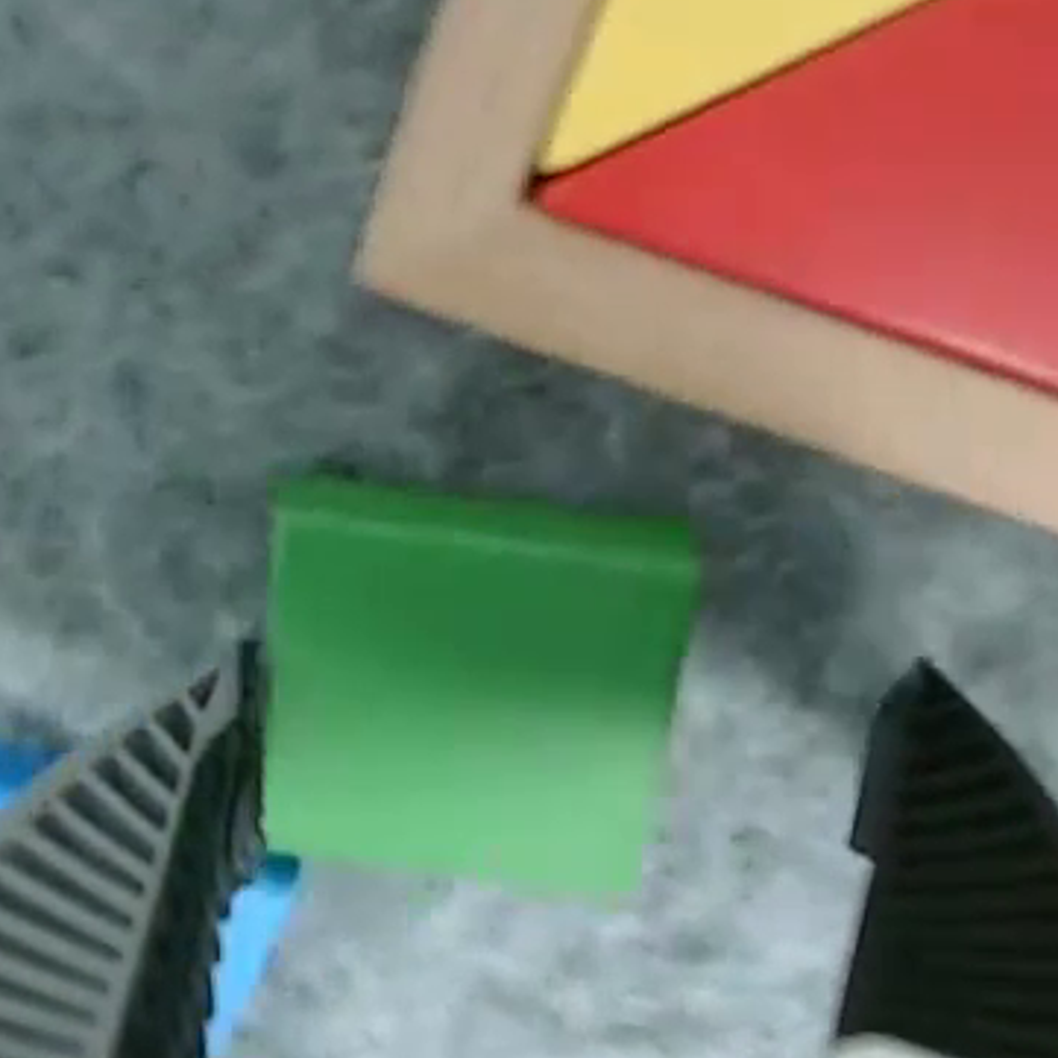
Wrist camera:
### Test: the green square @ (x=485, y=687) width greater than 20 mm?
yep

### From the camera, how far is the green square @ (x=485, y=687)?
4 in

